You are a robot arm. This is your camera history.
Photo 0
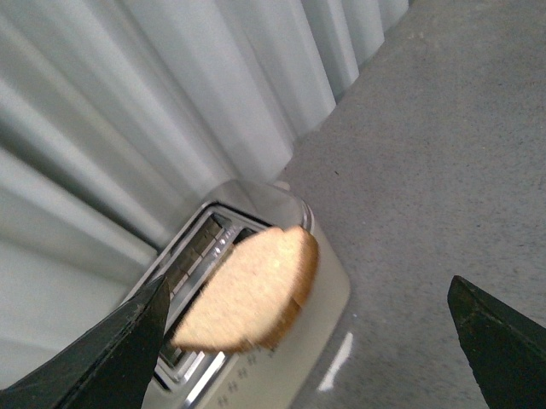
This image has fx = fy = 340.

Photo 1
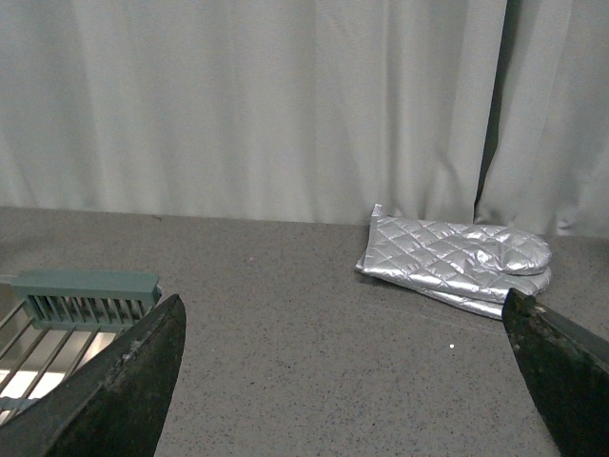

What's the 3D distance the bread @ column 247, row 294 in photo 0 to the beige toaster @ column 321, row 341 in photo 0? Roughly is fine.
0.19 m.
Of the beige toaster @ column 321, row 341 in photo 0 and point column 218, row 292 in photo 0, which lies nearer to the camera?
Point column 218, row 292 in photo 0.
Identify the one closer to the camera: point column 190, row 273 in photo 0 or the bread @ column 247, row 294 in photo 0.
The bread @ column 247, row 294 in photo 0.
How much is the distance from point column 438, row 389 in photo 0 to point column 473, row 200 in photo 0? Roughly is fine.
0.25 m.
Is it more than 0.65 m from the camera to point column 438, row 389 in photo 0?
No.
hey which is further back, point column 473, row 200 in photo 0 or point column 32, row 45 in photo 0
Point column 473, row 200 in photo 0.
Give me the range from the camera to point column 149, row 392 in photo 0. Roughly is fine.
0.28 m.
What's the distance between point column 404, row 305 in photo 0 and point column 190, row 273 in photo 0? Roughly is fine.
0.26 m.
